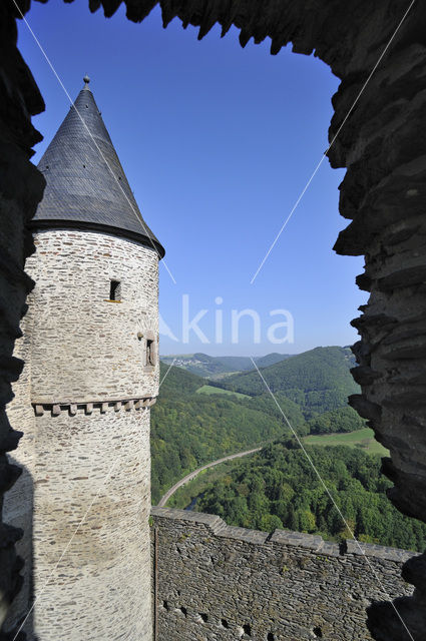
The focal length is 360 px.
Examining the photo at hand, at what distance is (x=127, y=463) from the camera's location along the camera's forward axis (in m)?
6.73

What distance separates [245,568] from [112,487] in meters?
3.41

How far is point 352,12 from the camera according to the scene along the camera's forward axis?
216cm

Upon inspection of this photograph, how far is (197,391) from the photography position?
76.2 meters

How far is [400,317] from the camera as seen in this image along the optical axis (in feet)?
6.40

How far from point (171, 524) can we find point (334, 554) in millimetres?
3532

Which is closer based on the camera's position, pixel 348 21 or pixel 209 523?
pixel 348 21

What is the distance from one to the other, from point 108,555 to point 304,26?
25.3ft

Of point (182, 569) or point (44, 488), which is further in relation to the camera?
point (182, 569)

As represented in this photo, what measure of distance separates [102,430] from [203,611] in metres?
4.98

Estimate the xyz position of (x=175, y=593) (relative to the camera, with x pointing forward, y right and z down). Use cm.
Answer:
(809, -84, 617)

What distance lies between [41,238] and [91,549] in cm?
548

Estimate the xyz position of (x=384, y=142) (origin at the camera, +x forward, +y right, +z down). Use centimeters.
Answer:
(195, 93, -97)

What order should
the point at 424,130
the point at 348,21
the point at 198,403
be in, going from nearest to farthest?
the point at 424,130
the point at 348,21
the point at 198,403

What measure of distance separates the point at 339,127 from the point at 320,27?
63 centimetres

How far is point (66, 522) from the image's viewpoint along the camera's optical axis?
6070 millimetres

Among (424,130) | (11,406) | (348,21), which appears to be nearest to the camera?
(424,130)

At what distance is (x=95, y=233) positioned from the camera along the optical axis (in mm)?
6578

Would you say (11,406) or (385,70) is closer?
(385,70)

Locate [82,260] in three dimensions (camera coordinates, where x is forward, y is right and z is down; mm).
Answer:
(6418, -2335, -1069)

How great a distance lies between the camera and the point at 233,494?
28906mm

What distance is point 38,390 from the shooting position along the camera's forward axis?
20.0ft

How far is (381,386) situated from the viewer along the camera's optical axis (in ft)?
7.00
